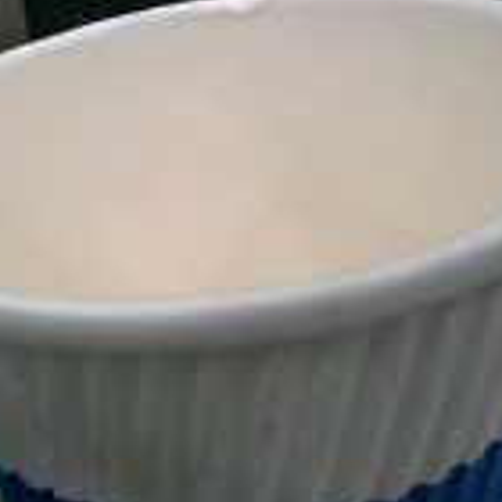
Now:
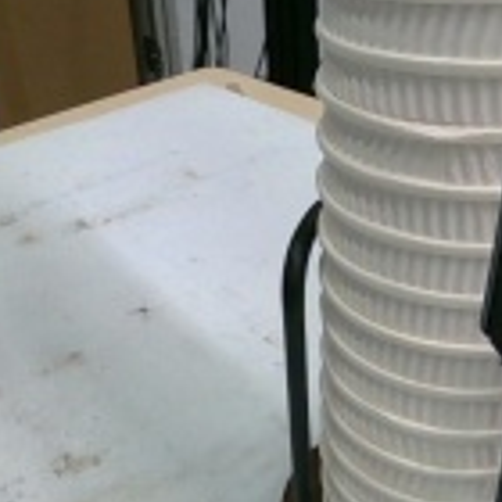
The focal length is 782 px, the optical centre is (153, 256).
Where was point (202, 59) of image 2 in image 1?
out of view
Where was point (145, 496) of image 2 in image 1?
out of view
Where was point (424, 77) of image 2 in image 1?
out of view
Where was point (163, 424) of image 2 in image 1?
out of view
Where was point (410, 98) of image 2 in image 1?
out of view
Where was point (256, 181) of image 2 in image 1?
out of view
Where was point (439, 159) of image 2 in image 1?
out of view
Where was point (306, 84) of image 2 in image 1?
out of view
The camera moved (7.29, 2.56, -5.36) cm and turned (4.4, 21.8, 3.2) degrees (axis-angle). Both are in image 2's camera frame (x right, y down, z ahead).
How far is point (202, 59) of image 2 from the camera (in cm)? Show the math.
In image 1: out of view, so can't triangulate
Estimated depth ≈ 144.7 cm
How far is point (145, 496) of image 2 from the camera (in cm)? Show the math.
In image 1: out of view, so can't triangulate
Estimated depth ≈ 31.7 cm
